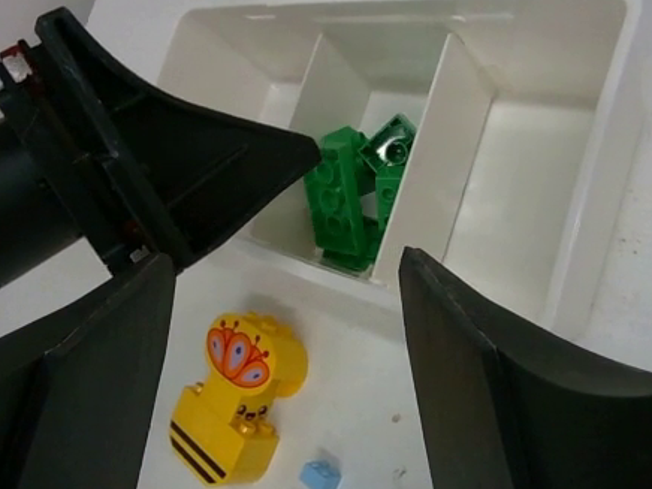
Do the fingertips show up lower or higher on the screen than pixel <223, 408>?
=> Higher.
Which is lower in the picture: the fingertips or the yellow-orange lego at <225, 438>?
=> The yellow-orange lego at <225, 438>.
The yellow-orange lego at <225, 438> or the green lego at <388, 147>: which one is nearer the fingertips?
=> The green lego.
